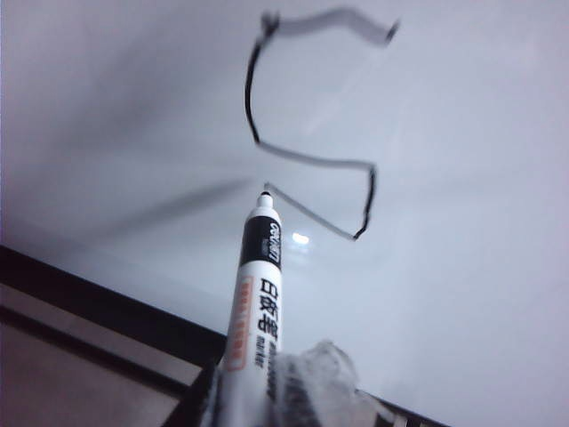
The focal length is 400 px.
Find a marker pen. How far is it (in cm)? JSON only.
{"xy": [253, 335], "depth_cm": 10.2}
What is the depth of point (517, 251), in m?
0.187
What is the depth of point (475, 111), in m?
0.143
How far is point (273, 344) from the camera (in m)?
0.103
